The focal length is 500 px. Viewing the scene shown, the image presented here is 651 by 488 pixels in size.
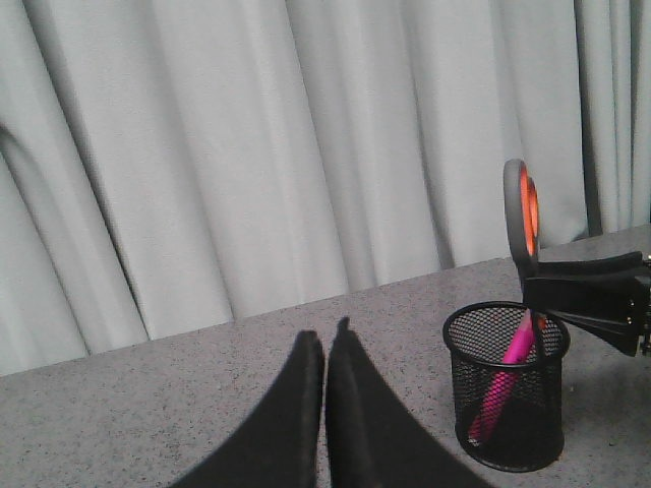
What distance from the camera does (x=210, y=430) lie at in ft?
1.525

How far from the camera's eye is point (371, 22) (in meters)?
0.576

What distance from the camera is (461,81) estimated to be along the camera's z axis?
0.628 m

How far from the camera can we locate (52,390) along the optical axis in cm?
56.1

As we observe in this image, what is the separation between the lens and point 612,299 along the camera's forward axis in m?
0.313

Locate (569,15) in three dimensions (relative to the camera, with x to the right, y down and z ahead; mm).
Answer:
(320, -274, 667)

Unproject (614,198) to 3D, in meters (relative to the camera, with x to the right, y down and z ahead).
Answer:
(0.424, -0.037, 0.743)

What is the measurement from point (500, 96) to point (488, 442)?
0.421 metres

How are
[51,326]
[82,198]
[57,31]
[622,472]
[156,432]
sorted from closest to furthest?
[622,472] → [156,432] → [57,31] → [82,198] → [51,326]

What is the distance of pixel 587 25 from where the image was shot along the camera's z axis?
676 millimetres

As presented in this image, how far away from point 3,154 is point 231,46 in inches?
10.81

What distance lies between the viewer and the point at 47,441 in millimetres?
482

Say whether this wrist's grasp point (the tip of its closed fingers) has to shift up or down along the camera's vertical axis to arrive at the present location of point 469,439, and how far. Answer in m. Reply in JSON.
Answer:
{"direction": "down", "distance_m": 0.135}

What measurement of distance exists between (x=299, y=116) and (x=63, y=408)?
15.87 inches

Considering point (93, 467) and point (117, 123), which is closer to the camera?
point (93, 467)

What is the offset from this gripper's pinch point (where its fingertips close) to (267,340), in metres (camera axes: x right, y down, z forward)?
(-0.070, 0.105, 0.479)

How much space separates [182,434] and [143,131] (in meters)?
0.315

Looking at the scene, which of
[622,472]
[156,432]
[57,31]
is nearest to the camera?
[622,472]

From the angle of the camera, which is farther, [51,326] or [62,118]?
[51,326]

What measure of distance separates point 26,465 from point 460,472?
0.520 metres

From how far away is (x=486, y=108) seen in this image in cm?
63.6

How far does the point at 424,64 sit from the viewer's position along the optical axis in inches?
25.12

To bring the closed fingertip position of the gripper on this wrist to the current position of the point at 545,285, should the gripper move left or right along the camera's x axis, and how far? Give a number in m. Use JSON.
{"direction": "right", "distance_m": 0.143}

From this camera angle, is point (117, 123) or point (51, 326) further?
point (51, 326)

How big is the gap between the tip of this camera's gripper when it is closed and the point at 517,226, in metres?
0.242

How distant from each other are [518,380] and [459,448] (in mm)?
96

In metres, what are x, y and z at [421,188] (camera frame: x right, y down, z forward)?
(0.127, -0.047, 0.668)
